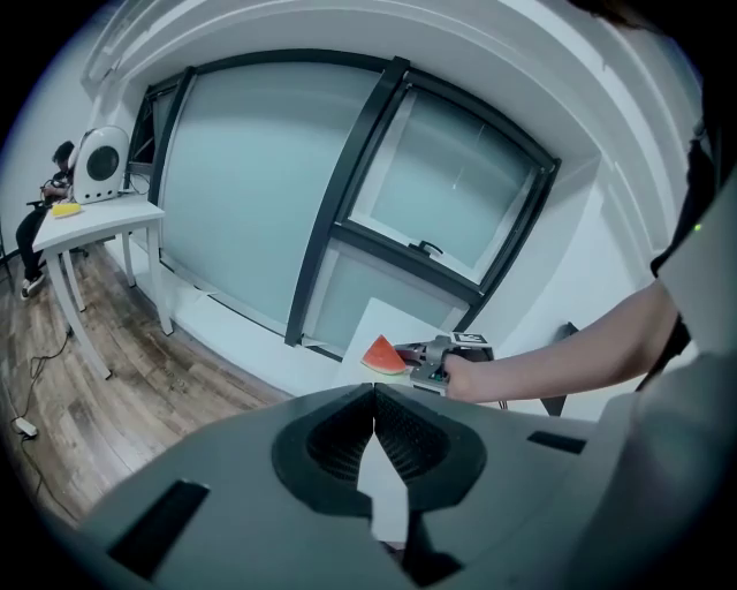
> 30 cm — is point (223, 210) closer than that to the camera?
no
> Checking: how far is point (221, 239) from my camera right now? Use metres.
Looks like 0.891 m.
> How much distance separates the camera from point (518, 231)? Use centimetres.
Depth: 67.0 cm.
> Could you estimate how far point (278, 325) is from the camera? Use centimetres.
110.2 cm, roughly.
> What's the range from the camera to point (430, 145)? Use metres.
0.618 m or so.
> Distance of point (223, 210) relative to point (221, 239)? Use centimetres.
Estimated: 18.7 cm.
